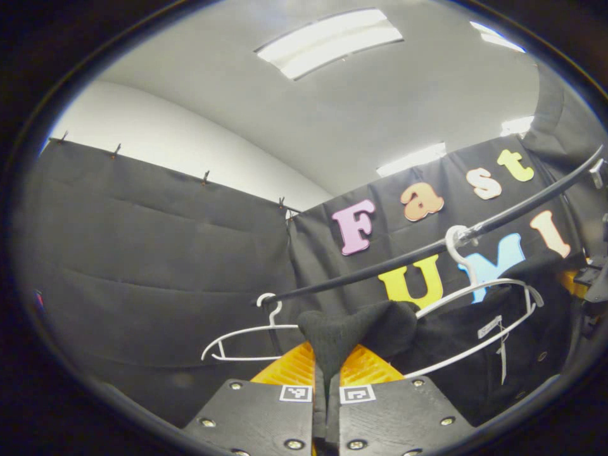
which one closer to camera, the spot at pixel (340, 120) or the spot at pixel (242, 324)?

The spot at pixel (242, 324)

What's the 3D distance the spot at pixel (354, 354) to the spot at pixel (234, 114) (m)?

2.46 m

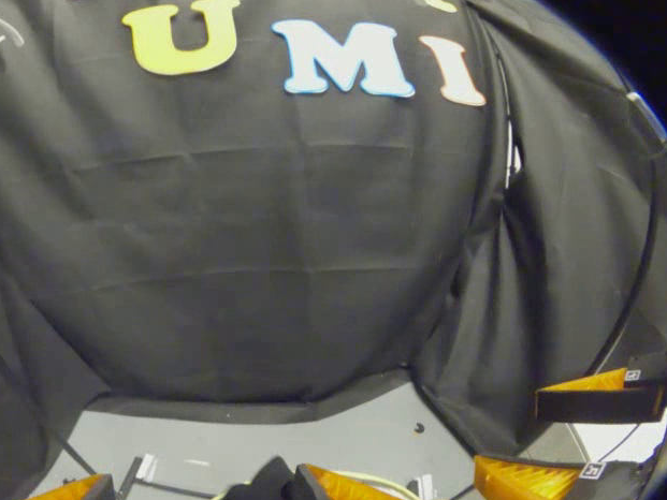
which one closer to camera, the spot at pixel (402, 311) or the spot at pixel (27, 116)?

The spot at pixel (27, 116)

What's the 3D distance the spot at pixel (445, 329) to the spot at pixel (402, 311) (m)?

0.18 m

